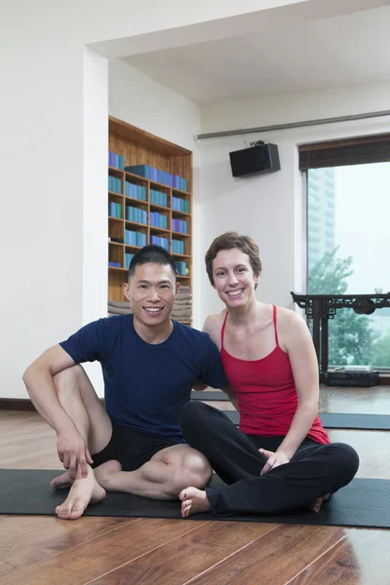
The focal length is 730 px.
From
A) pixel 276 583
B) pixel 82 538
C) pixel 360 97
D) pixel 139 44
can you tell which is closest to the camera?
pixel 276 583

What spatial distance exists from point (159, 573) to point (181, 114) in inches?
258

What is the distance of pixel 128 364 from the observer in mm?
2332

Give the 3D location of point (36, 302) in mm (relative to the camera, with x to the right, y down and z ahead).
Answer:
(-1090, 70, 4996)

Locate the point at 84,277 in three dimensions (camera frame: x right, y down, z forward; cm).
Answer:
(-74, -10, 487)

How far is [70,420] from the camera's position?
86.4 inches

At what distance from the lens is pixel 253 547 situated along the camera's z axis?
1773mm

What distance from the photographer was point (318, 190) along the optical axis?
25.2 ft

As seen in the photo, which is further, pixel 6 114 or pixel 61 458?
pixel 6 114

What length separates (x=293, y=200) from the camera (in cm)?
748

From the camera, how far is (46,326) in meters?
4.95

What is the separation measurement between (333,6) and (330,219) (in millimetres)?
3540

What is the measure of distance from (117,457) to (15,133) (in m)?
3.33

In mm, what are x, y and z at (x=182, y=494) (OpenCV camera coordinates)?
(-34, 569, 2043)

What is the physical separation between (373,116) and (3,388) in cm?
441

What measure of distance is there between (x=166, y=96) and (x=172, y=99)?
12cm

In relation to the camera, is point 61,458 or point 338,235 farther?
point 338,235

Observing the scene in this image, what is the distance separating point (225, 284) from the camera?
224 centimetres

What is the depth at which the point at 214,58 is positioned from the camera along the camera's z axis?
21.4 feet

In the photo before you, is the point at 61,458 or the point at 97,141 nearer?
the point at 61,458

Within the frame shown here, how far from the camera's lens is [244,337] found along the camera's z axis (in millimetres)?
2332

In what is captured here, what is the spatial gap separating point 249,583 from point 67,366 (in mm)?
1018

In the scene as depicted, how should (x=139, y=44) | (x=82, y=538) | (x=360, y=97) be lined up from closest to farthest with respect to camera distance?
(x=82, y=538) → (x=139, y=44) → (x=360, y=97)
